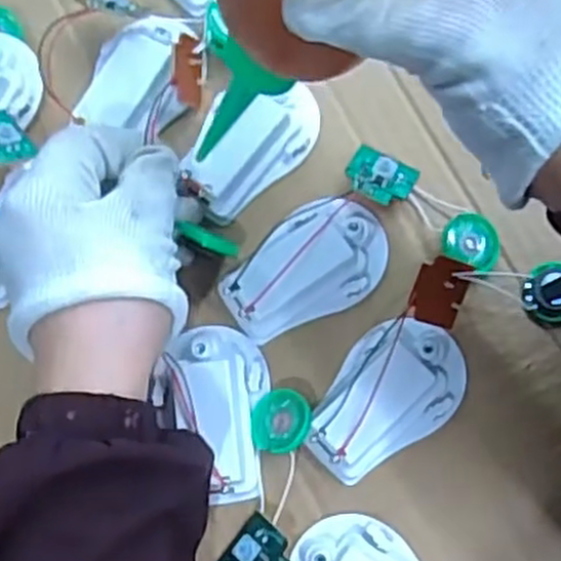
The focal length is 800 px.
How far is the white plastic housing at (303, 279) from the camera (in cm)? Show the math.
Opposite edges: (232, 316), (382, 224)
Real span ≈ 8.2 cm
Span in pixels = √((382 - 232)² + (316 - 224)²) = 176 px
Distance = focal length × real span / span in pixels = 800 × 8.2 / 176 = 37.3 cm
